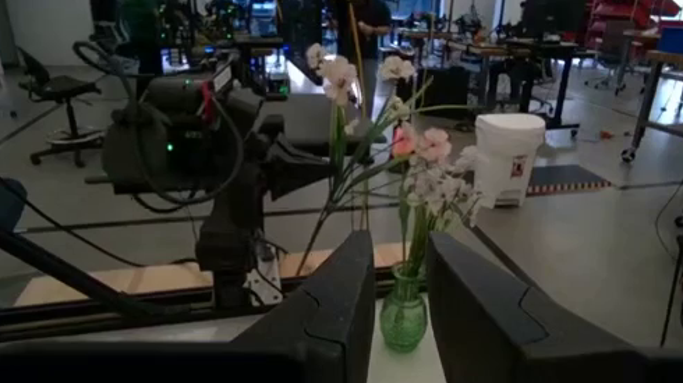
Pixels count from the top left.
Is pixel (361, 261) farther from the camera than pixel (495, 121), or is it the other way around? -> pixel (495, 121)
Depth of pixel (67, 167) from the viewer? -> 357 centimetres
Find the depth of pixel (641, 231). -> 291 centimetres
